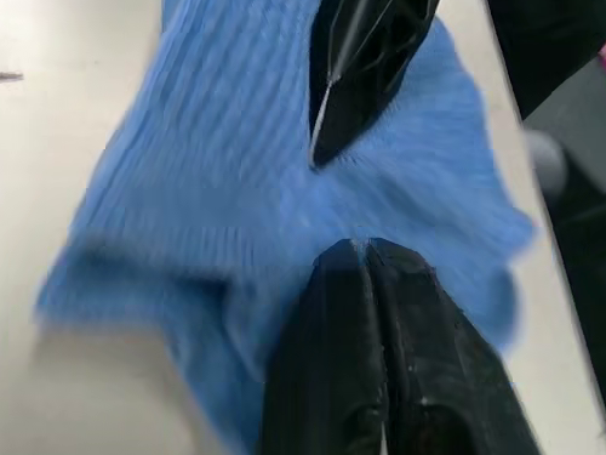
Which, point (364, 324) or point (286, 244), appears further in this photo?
point (286, 244)

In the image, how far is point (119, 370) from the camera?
0.294ft

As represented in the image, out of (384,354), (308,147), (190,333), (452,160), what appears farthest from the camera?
(452,160)

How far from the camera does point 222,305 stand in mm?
85

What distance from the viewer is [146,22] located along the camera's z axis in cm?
14.8

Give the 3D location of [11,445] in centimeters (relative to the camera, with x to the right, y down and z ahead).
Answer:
(-5.1, 3.8, 8.5)

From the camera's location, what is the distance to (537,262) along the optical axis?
5.30 inches

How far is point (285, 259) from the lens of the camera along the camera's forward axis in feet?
0.292

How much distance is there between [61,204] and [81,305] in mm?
29

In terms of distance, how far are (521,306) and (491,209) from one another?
2.7 cm

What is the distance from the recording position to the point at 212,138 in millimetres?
90

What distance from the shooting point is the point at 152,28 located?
5.80 inches

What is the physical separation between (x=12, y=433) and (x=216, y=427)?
0.036 metres

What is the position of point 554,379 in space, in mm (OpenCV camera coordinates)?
(62, 37, 116)

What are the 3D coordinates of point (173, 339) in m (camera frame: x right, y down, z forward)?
(-0.022, 0.019, 0.084)

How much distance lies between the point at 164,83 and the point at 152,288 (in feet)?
0.124

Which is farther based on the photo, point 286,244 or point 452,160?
point 452,160

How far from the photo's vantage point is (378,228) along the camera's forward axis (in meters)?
0.112

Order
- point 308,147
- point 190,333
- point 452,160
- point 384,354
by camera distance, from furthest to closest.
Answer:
point 452,160 → point 308,147 → point 190,333 → point 384,354

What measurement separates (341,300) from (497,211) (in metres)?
0.076

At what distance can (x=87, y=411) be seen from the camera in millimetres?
88
